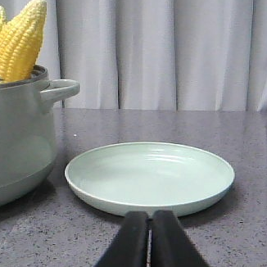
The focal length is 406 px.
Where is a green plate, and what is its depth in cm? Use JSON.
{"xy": [150, 175], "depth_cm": 50.4}
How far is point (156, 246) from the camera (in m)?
0.10
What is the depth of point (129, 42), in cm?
85.7
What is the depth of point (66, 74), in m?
0.87
